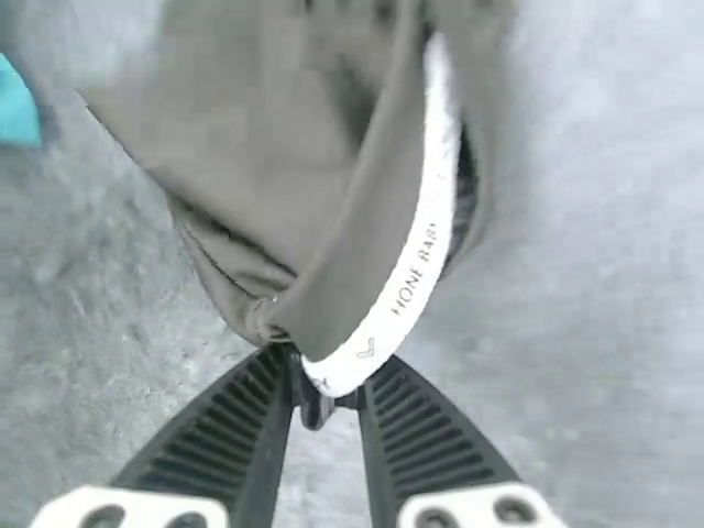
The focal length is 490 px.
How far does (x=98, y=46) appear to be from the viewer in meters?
0.203

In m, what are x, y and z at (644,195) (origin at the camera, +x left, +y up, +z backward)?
(-0.128, 0.031, -0.225)

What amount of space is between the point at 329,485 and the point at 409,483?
0.140m

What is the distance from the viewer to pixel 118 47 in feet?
0.669

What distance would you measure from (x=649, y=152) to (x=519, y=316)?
0.313 ft

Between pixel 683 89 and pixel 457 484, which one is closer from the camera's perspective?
pixel 457 484

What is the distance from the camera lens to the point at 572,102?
22.2cm

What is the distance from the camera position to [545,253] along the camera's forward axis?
221 millimetres

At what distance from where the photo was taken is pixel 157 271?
20.7cm

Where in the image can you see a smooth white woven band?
[427,248]

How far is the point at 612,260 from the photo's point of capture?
0.224m

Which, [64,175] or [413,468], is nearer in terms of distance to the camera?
[413,468]

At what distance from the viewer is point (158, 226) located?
20.7cm

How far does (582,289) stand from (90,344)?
0.695ft

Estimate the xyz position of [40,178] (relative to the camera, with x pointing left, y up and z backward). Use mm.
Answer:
(131, 35, -203)

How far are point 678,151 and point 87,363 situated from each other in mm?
274

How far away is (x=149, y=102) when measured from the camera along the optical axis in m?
0.193
